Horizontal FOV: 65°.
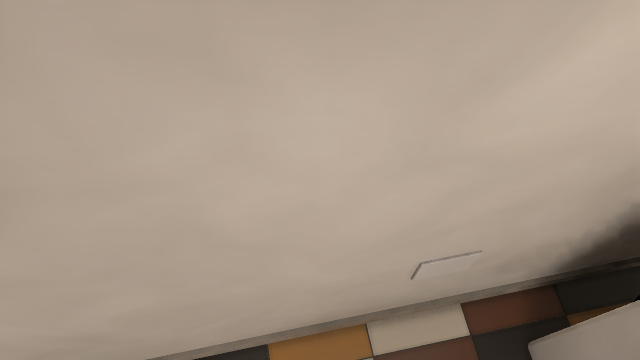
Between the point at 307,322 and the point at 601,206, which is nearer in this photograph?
the point at 601,206

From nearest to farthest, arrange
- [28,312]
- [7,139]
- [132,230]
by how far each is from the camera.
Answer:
[7,139] < [132,230] < [28,312]

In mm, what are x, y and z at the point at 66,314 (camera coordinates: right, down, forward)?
(-584, 310, 1151)

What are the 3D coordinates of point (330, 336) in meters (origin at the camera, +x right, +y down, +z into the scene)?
(0.042, 0.621, 1.985)

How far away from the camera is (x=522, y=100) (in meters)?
0.690

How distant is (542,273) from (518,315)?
0.218 meters

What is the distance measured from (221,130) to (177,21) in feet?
0.605

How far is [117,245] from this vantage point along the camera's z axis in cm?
85.5

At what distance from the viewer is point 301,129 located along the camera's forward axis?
0.641 m

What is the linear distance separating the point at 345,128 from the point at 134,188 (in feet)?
0.991

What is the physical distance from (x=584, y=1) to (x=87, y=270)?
35.14 inches

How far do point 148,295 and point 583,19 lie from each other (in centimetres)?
100.9

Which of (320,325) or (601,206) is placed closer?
(601,206)

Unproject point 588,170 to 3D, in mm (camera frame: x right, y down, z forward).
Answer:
(535, -19, 995)

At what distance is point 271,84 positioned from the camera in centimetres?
54.6

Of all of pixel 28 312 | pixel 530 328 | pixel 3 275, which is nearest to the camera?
pixel 3 275

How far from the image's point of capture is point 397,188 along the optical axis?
0.880 metres

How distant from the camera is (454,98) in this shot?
2.129ft

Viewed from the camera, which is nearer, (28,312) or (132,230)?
(132,230)

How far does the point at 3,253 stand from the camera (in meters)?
0.792

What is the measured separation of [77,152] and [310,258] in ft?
2.142

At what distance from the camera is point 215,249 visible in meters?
0.968

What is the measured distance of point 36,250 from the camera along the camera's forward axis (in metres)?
0.807
